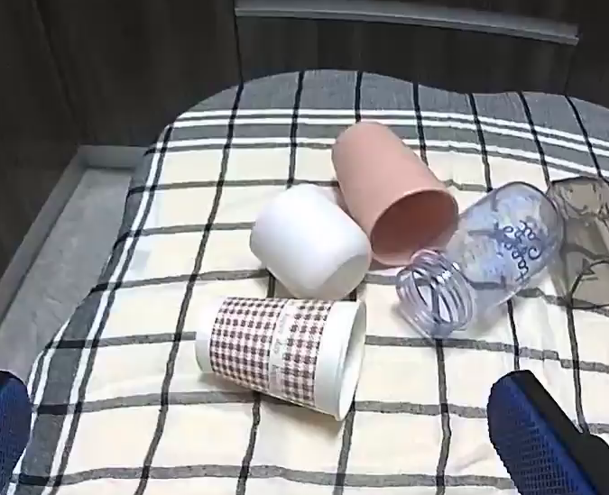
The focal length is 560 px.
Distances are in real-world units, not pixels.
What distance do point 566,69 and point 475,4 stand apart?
21.0 centimetres

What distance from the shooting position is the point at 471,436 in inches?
12.96

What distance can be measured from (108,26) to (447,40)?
0.608 metres

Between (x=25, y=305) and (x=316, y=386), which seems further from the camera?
(x=25, y=305)

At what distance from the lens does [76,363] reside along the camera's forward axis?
0.364m

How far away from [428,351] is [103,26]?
85.6cm

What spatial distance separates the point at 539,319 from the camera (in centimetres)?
38.7

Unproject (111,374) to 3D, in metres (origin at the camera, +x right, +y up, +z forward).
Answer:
(-0.132, -0.089, 0.360)

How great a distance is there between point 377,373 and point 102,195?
0.955 m

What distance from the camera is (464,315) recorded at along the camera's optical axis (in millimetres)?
343

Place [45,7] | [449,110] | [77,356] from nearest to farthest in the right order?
[77,356]
[449,110]
[45,7]

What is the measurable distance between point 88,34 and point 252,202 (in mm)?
688

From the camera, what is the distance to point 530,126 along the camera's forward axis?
537 mm

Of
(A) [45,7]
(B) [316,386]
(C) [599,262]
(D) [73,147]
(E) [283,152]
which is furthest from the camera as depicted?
(D) [73,147]

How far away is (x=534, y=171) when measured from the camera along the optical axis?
19.39 inches

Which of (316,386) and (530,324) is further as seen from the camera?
(530,324)

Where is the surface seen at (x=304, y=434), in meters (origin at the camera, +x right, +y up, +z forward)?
(0.001, -0.117, 0.334)

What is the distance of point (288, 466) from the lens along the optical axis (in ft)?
1.045

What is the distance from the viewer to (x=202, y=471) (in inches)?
12.42

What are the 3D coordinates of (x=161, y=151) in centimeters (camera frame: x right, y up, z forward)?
(-13.8, 9.3, 51.9)

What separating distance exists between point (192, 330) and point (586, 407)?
11.17 inches

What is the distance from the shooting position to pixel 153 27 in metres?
0.912

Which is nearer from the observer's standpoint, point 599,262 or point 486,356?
point 486,356
